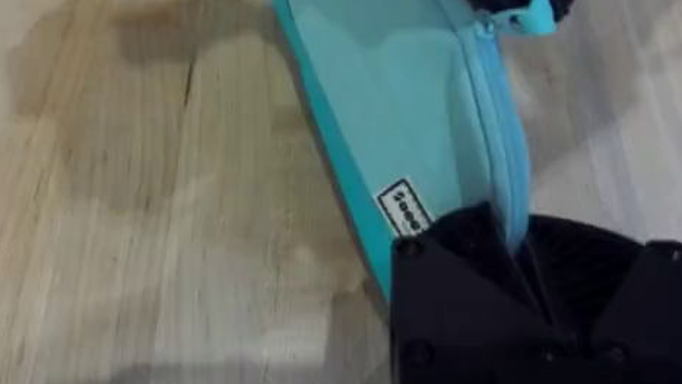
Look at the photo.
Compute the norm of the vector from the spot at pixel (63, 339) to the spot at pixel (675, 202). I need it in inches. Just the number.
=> 12.5
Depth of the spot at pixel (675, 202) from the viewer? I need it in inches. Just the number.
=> 11.5
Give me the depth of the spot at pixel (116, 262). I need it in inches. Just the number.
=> 9.8
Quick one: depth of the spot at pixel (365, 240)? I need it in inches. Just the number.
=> 9.4
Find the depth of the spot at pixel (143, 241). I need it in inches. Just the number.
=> 9.9
